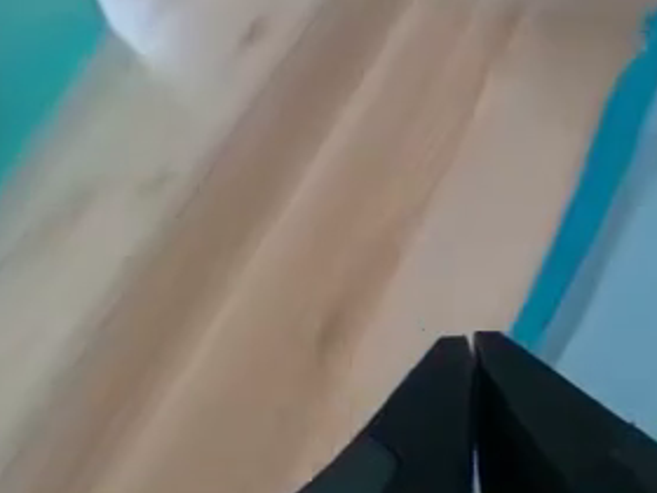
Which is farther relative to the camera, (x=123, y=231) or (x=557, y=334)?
(x=123, y=231)

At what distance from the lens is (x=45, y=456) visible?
20.0cm

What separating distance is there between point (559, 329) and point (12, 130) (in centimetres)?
21.7

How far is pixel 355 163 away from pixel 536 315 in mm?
79

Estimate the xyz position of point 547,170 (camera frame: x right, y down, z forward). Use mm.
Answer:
(60, -21, 203)

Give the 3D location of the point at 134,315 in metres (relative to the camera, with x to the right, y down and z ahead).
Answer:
(-0.054, 0.019, 0.220)

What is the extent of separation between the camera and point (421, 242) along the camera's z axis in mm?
202

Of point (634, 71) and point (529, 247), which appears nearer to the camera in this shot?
point (529, 247)

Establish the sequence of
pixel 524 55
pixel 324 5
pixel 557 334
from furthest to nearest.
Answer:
pixel 324 5
pixel 524 55
pixel 557 334

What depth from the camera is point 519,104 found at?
222 millimetres

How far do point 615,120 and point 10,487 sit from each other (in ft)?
0.61

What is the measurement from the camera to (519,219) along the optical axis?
196 millimetres

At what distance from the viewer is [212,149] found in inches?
10.09

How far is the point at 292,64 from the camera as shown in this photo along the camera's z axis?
10.71 inches

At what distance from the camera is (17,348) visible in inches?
8.97

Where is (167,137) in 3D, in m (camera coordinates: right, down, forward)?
(-0.055, -0.038, 0.268)

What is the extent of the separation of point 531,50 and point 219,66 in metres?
0.12

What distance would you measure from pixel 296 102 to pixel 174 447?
122 millimetres

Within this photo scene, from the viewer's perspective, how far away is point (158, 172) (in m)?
0.26

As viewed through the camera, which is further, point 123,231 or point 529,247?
point 123,231

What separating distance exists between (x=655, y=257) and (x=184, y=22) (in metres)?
0.22

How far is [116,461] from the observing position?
0.19 m

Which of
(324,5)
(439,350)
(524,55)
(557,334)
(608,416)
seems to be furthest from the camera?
(324,5)
